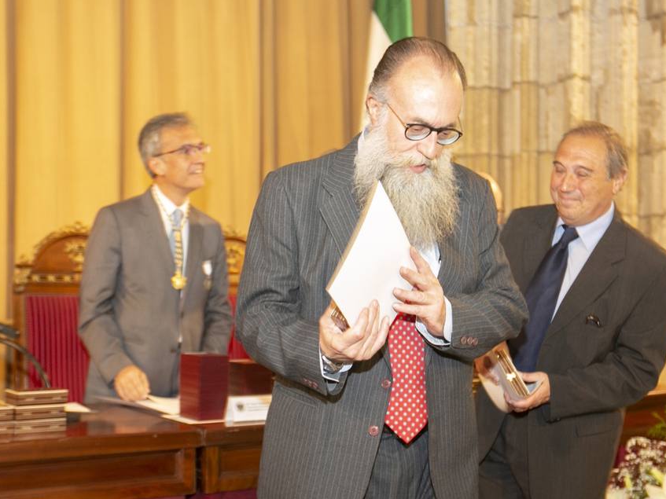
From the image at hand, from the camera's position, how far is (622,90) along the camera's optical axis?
5437 mm

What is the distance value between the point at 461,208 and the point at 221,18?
3.94 m

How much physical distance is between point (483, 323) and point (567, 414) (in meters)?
0.92

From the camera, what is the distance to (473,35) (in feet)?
18.9

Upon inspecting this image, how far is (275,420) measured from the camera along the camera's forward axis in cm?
207

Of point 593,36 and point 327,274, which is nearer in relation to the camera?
point 327,274

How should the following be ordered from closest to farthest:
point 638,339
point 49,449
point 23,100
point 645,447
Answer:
point 49,449
point 638,339
point 645,447
point 23,100

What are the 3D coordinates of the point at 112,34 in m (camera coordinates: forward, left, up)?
(5.33, 1.26, 1.23)

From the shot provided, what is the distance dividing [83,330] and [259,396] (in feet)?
3.29

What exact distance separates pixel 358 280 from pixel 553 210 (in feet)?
5.21

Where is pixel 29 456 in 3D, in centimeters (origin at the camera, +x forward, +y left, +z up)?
(239, 79, -54)

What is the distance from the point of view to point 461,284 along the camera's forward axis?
2087mm

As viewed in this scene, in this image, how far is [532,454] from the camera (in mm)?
2801

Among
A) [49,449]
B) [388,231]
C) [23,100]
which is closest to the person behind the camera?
[388,231]

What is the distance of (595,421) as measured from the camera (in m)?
2.87

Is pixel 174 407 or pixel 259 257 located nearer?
pixel 259 257

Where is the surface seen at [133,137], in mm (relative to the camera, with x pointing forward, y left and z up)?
(5405, 1160, 647)

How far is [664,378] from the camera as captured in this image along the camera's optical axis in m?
5.41

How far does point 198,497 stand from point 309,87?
377cm

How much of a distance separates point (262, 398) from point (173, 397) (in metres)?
1.00

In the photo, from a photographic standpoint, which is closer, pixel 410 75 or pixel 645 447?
pixel 410 75

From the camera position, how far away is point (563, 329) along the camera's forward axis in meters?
2.87

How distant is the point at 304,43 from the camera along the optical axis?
6.01m
